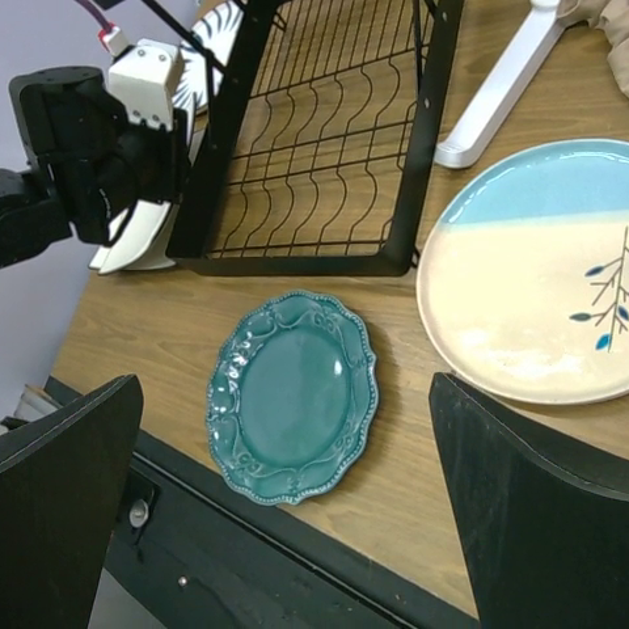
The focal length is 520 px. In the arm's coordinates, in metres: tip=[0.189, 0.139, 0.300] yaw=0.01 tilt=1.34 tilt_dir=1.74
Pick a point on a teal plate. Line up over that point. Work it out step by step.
Teal plate: at (300, 433)
Going straight down, the gripper lands at: (528, 475)
Offset right in the image ≈ -0.195 m
Offset up in the image ≈ 0.056 m
Image right, in the arm's axes = (cos(yaw), sin(yaw)) = (cos(0.01), sin(0.01)) = (1.000, 0.010)
Image up, in the arm's axes = (-sin(yaw), cos(yaw)) = (-0.010, 1.000)
Move = offset right * image right + offset up * image up = -0.195 * (1.000, 0.010) + 0.056 * (-0.010, 1.000) = (-0.196, 0.054) m
Goal = tip + move = (0.189, 0.139) + (-0.196, 0.054) = (-0.007, 0.193) m
Length of the move = sqrt((-0.196)^2 + 0.054^2) = 0.203 m
Lined up before the move (within 0.02 m)? 0.203 >= 0.02, so no
